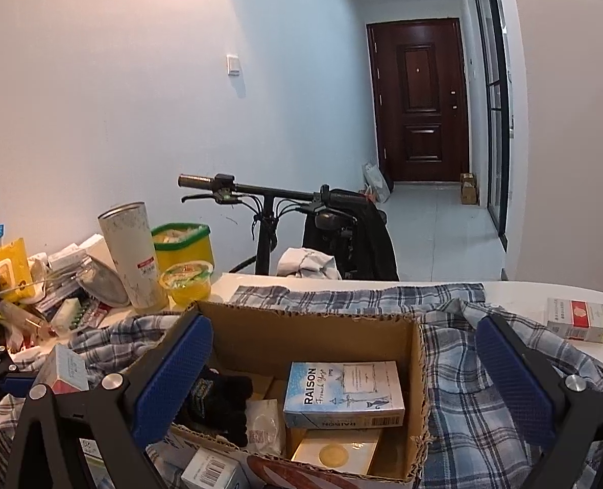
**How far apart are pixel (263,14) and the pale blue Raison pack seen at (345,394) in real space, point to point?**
176.5 centimeters

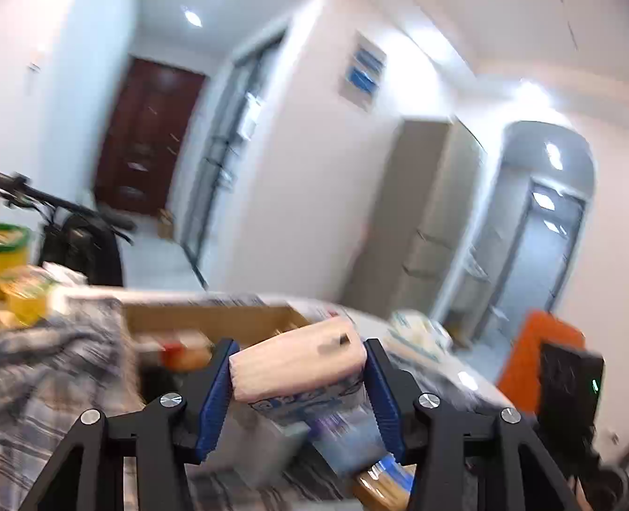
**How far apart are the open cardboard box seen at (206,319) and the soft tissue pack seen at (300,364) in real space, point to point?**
21.5 centimeters

